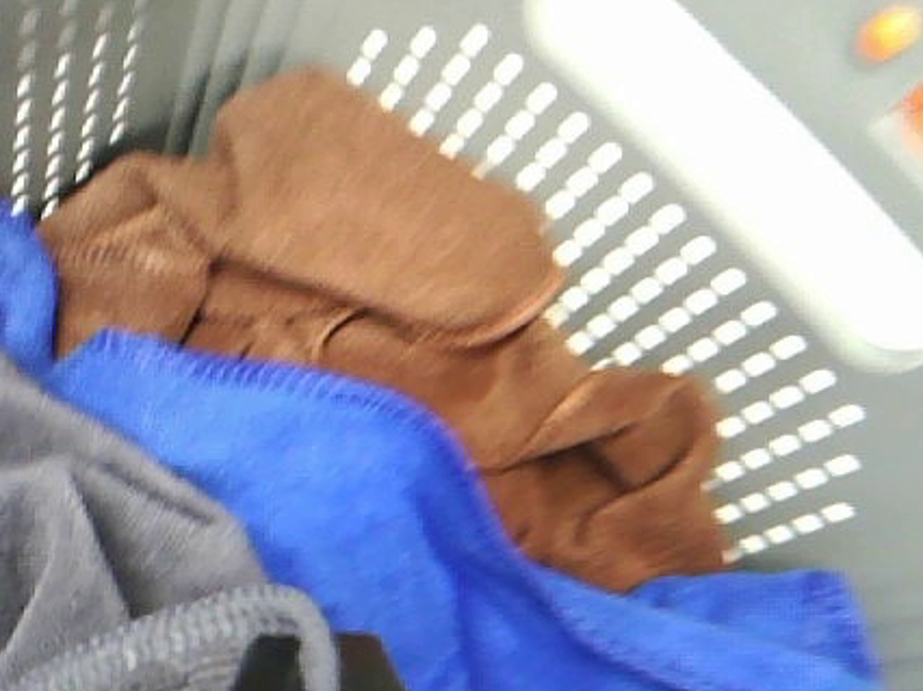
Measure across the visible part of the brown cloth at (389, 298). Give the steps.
Physical size ≈ 17.3 cm
Opposite edges: (101, 173), (713, 439)
Size in pixels = √((713 - 101)² + (439 - 173)²) = 667 px
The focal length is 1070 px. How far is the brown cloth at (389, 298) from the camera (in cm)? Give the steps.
Depth = focal length · physical size / size in pixels = 1070 · 17.3 / 667 = 27.8 cm
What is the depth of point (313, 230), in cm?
26.9
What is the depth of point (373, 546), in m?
0.271
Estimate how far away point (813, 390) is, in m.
0.254
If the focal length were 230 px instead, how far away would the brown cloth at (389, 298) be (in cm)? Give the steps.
Depth = focal length · physical size / size in pixels = 230 · 17.3 / 667 = 6.0 cm
